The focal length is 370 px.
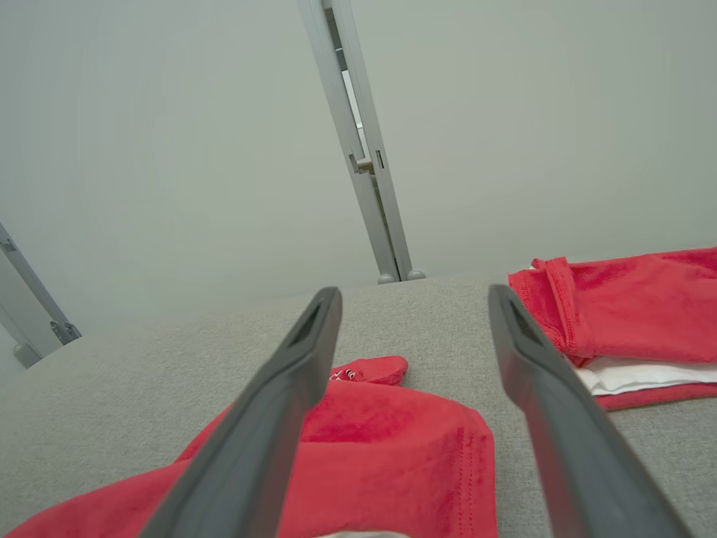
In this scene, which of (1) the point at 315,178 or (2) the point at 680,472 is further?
(1) the point at 315,178

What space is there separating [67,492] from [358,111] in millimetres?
651

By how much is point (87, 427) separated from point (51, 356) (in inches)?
12.98

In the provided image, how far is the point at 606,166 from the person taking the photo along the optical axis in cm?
60.6

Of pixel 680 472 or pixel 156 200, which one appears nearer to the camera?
pixel 680 472

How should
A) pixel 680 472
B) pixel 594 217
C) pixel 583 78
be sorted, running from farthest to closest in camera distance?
pixel 594 217 > pixel 583 78 > pixel 680 472

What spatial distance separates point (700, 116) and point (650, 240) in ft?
0.742

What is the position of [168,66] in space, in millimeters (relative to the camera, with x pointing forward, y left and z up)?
(737, 362, 389)

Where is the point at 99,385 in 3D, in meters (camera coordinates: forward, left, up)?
(0.469, 0.308, -0.139)

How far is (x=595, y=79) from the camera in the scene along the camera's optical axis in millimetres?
556

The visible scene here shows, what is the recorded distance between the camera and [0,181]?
0.980 m

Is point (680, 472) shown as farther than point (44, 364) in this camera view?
No

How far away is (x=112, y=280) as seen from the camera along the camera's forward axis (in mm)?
1041

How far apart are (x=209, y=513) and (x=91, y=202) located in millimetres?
1090

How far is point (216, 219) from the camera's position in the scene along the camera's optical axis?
869 millimetres

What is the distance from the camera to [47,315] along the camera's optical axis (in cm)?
115.7

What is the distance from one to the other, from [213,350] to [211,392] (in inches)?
3.53

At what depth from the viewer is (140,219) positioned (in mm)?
924

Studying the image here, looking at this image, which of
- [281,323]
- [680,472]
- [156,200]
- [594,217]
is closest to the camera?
[680,472]

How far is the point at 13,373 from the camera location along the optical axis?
1045 mm

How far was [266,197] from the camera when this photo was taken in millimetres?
814

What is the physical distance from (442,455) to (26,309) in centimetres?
133.7

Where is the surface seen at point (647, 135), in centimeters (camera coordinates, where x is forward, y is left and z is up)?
(56.8, -49.2, 22.9)
